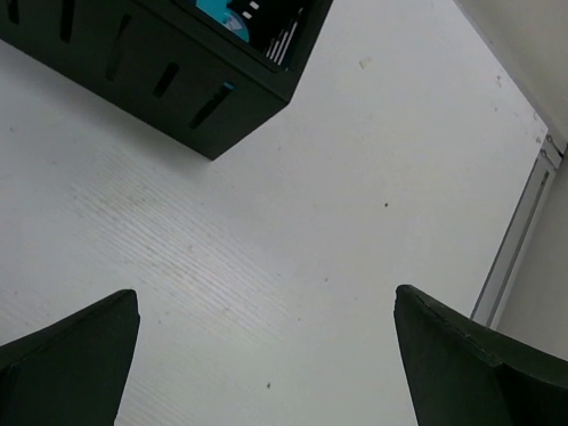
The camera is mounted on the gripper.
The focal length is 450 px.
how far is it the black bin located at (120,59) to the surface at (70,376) 9.0 inches
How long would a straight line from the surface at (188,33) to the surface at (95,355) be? 7.1 inches
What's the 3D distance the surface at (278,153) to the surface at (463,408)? 13.0 inches
